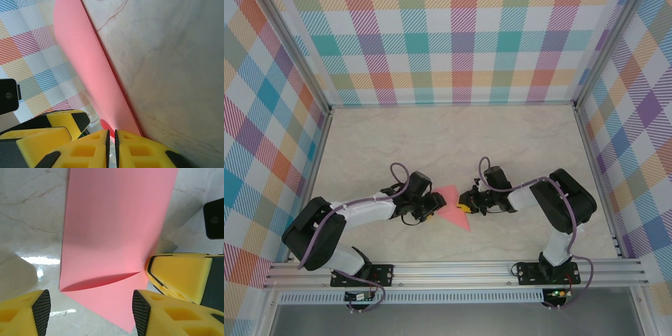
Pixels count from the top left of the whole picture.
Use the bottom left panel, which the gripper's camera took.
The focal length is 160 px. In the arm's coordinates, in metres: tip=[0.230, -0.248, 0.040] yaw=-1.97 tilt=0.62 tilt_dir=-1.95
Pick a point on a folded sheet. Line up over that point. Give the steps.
Folded sheet: at (117, 218)
Spot straight below the gripper: (69, 275)
Gap right in the picture ~ 0.040 m
Gap up in the picture ~ 0.033 m
Picture right, in the arm's axes = (cos(yaw), sin(yaw)) = (cos(-1.97), sin(-1.97)) = (-0.389, -0.921)
Picture up, in the arm's axes = (-sin(yaw), cos(yaw)) = (0.921, -0.389)
Move = gap right * picture right + gap up * picture up = 0.040 * (-0.389, -0.921) + 0.033 * (0.921, -0.389) = (0.015, -0.050) m
Target = tip + move = (0.230, -0.248) + (0.015, -0.050) = (0.245, -0.298) m
Length of the move = sqrt(0.015**2 + (-0.050)**2) = 0.052 m
Lined up before moving (within 0.02 m)? 0.052 >= 0.02, so no
